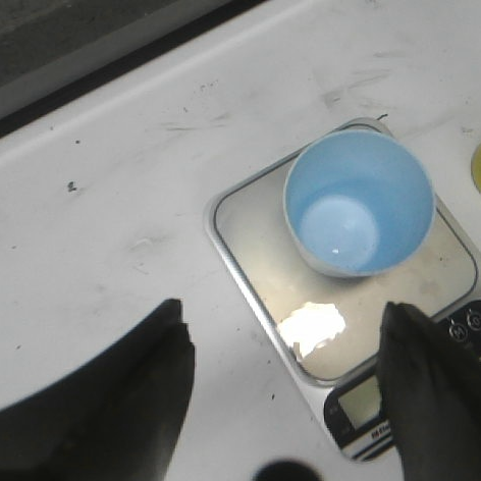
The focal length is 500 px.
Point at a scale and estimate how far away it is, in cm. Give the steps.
Position in the image: (322, 320)
Opposite edges: (272, 341), (462, 229)
Apparent span = √((462 - 272)² + (341 - 229)²) = 221 px
Physical span ≈ 14.4 cm
Distance from the camera = focal length · physical span / apparent span = 500 · 14.4 / 221 = 32.6 cm
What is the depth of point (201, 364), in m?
0.34
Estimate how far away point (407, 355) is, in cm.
10.2
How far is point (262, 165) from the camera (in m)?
0.38
